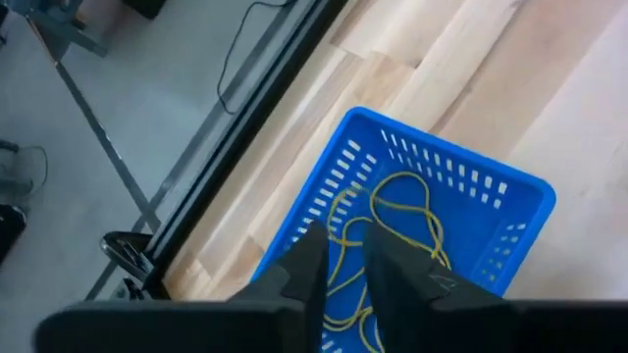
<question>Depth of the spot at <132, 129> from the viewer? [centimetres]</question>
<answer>192.0 cm</answer>
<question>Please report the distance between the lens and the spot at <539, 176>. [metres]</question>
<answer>0.185 m</answer>
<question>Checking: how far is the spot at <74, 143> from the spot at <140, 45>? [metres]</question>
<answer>0.842 m</answer>
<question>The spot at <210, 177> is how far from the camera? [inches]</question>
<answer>11.4 in</answer>
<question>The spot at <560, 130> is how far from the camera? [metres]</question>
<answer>0.185 m</answer>
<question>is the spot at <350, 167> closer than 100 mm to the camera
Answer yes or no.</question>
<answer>No</answer>
